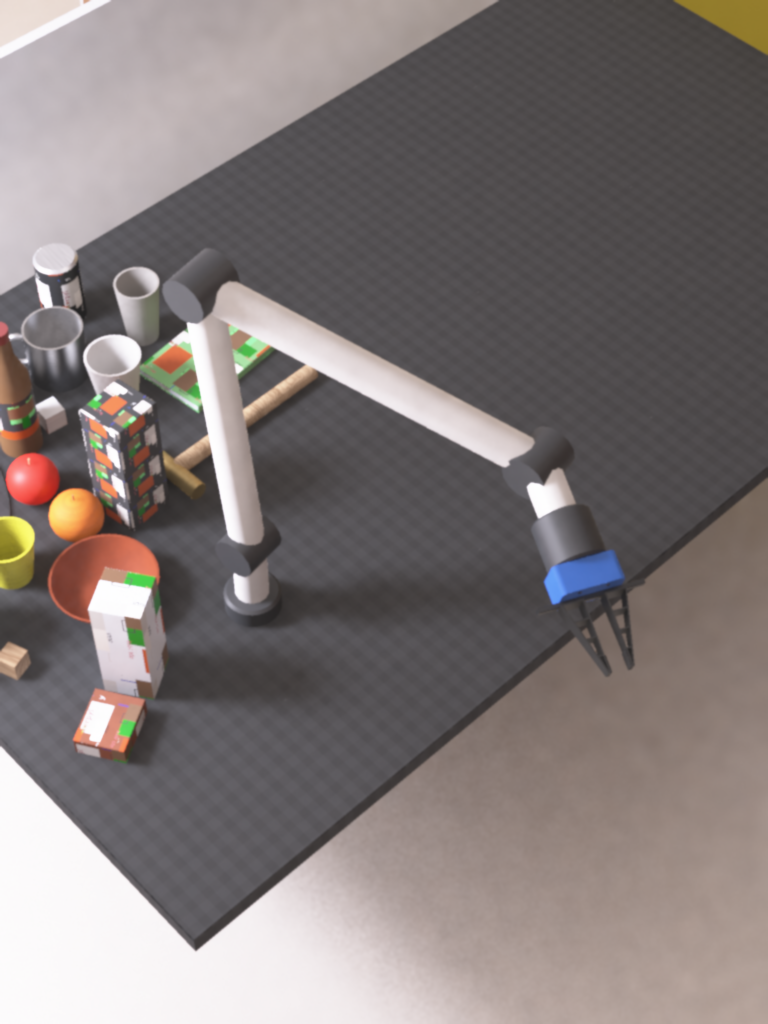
The cup at column 113, row 362 is at a depth of nine feet.
The picture puts the cube at column 13, row 660 at a depth of eight feet.
The box at column 125, row 454 is at a depth of eight feet.
Measured point to point, the box at column 125, row 454 and the cup at column 113, row 362 are one foot apart.
The estimated depth of point column 185, row 340 from the camera is nine feet.
